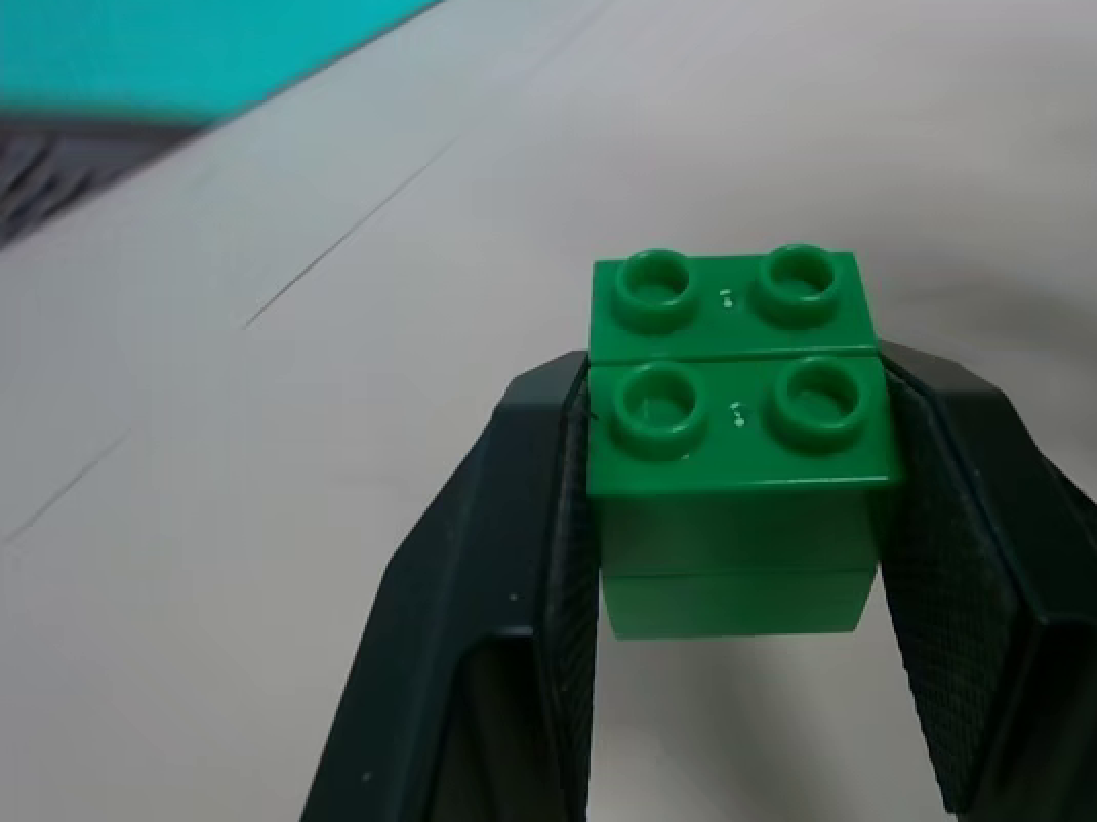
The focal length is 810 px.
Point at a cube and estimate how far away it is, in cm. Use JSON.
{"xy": [735, 441], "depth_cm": 7.8}
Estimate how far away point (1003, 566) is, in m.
0.060
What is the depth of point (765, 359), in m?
0.084
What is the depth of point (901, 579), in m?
0.080
